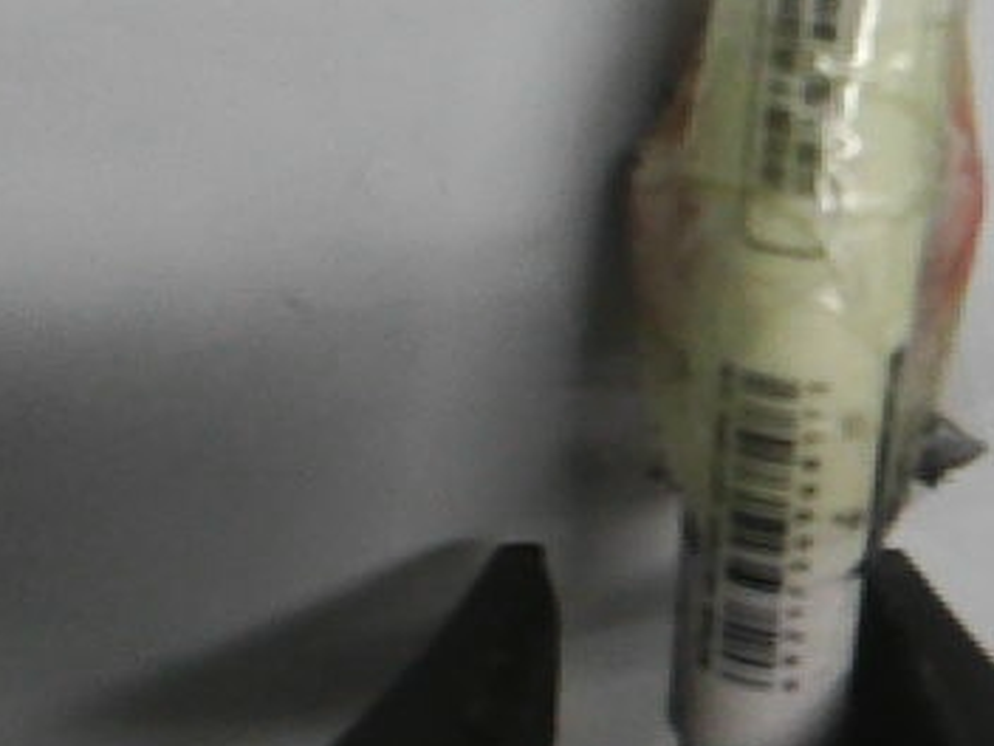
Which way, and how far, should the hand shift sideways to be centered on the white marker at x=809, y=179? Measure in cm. 0.7 cm to the right
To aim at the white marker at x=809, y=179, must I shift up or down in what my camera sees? up
